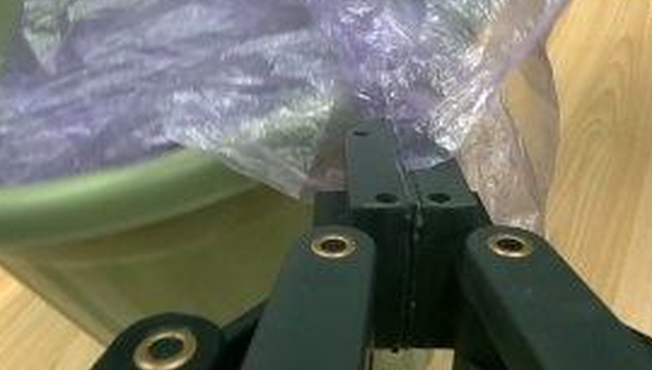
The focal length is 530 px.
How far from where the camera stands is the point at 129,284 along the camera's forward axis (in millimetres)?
143

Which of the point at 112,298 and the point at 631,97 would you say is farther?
the point at 631,97

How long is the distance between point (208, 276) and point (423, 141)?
0.074 m

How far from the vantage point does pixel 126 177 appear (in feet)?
0.364

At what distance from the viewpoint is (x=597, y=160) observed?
1.118 ft

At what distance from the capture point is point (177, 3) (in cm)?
16.5

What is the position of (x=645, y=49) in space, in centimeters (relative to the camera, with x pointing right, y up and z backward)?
(26.2, 11.1, -41.1)

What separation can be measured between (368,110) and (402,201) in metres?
0.042

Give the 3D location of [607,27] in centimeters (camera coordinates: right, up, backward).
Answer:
(24.7, 13.8, -44.2)

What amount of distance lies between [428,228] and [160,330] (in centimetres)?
4.2

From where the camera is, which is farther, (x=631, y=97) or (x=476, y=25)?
(x=631, y=97)

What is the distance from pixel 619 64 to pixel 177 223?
16.03 inches

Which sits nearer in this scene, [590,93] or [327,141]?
[327,141]

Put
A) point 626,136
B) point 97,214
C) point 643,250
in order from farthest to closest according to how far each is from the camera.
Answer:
point 626,136, point 643,250, point 97,214

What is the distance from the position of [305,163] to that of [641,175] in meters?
0.294

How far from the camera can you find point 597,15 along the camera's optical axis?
0.458 m

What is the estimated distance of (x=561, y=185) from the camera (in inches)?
13.10

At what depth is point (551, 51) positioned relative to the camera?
1.424 ft

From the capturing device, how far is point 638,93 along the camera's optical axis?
37.7cm

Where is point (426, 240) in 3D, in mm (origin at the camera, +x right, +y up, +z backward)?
(16, -9, -84)

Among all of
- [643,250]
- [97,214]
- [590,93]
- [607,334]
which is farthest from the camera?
[590,93]

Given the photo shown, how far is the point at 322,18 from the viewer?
0.447ft

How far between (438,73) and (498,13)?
2.4cm
